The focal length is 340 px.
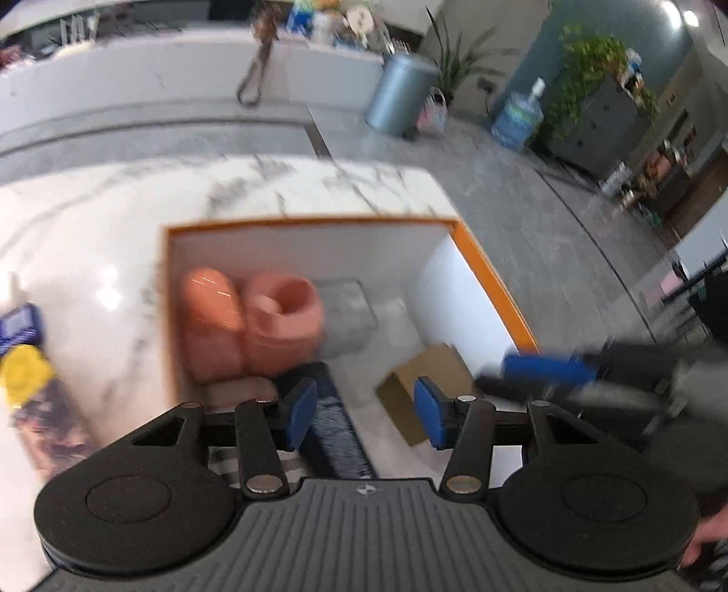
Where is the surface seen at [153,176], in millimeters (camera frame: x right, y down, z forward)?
(-259, -156, 334)

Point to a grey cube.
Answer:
(346,310)

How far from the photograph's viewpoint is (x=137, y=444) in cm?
6.8

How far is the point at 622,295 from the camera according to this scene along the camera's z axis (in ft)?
5.04

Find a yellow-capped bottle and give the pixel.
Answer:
[27,387]

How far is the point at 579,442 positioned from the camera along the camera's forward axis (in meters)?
0.07

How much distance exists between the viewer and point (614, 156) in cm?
240.3

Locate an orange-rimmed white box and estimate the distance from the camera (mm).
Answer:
(496, 283), 232 mm

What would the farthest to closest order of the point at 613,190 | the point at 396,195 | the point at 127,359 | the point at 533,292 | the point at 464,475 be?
the point at 613,190, the point at 533,292, the point at 396,195, the point at 127,359, the point at 464,475

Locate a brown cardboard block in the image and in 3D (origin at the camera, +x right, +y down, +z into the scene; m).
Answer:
[441, 369], at (0.057, 0.049, 0.248)

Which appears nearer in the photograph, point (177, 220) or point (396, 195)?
point (177, 220)

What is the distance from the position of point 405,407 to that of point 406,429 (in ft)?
0.07

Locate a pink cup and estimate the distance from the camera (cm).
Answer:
(285,319), 20.8 cm

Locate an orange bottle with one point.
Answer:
[212,314]

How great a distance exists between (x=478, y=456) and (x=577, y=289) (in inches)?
62.13

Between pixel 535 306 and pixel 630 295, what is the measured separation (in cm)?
108.3

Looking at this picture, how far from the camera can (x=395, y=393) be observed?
0.26 m

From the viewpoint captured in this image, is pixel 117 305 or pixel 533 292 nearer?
pixel 117 305

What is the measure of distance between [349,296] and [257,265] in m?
0.08

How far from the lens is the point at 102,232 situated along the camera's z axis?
0.882 feet

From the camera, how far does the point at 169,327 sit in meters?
0.14

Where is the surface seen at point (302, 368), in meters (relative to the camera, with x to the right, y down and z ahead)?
(-0.045, 0.046, 0.238)

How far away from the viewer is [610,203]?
2627 millimetres
